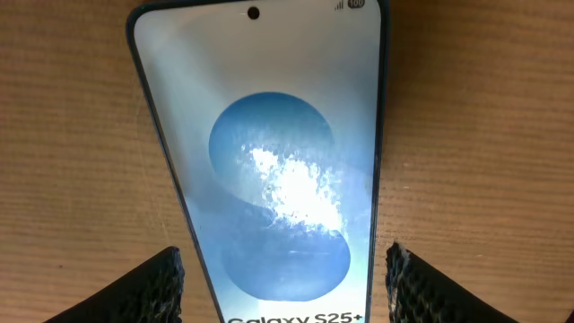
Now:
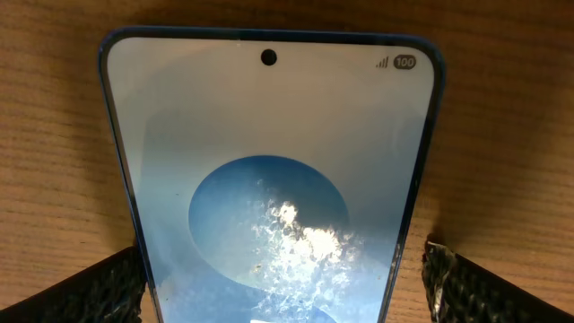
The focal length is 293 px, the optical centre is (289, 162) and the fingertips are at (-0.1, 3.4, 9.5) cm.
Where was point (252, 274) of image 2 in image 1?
[264, 195]
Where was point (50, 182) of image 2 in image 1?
[95, 142]
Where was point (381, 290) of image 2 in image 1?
[369, 198]
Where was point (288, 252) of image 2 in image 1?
[290, 173]
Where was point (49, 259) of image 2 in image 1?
[96, 207]
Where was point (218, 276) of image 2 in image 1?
[238, 202]
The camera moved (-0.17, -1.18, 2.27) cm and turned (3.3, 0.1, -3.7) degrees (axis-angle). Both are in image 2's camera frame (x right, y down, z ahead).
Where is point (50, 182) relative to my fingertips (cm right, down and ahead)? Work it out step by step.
In image 1: (95, 142)
Lens distortion: small
Without the rotation = (95, 142) rotated by (-3.3, -0.1, 3.7) degrees = (96, 146)
Disparity in x = 96 − 50 = 46 px
Pixels from centre = 96 − 289 = -193 px
Depth = (focal length × move right − pixels from centre × move ahead) ÷ disparity = (293 × (-0.17) − (-193) × 2.27) ÷ 46 = (-49.81 − (-438.11)) ÷ 46 = 388.3 ÷ 46 = 8.4 cm
Right of the camera = (x − centre x) × depth ÷ focal length = (50 − 289) × 8.4 ÷ 293 = -6.9 cm
Down from the camera = (y − centre y) × depth ÷ focal length = (182 − 162) × 8.4 ÷ 293 = 0.6 cm
From the fingertips = (right, down, depth) − fingertips = (-6.9, 0.6, 8.4) − (-0.1, 3.4, 9.5) = (-6.8, -2.8, -1.1) cm
Between the fingers? no
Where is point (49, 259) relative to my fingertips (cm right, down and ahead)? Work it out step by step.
In image 1: (96, 207)
Lens distortion: small
Without the rotation = (96, 207) rotated by (-3.3, -0.1, 3.7) degrees = (90, 212)
Disparity in y = 212 − 259 = -47 px
Pixels from centre = 212 − 162 = 50 px
Depth = (focal length × move down − pixels from centre × move ahead) ÷ disparity = (293 × (-1.18) − 50 × 2.27) ÷ (-47) = (-345.74 − 113.5) ÷ (-47) = -459.24 ÷ (-47) = 9.8 cm
Right of the camera = (x − centre x) × depth ÷ focal length = (49 − 289) × 9.8 ÷ 293 = -8.0 cm
Down from the camera = (y − centre y) × depth ÷ focal length = (259 − 162) × 9.8 ÷ 293 = 3.2 cm
From the fingertips = (right, down, depth) − fingertips = (-8.0, 3.2, 9.8) − (-0.1, 3.4, 9.5) = (-7.9, -0.2, 0.3) cm
Between the fingers? no
